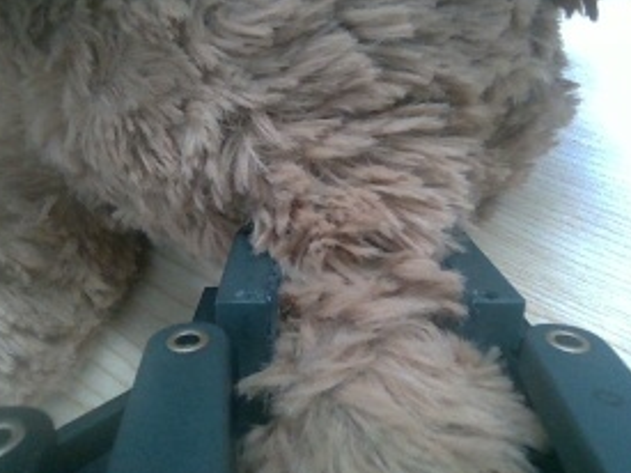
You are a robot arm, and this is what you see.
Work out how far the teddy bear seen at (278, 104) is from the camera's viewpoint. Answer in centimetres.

8.5 centimetres

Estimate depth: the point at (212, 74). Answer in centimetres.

8.4 centimetres

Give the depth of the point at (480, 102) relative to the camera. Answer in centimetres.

9.1 centimetres

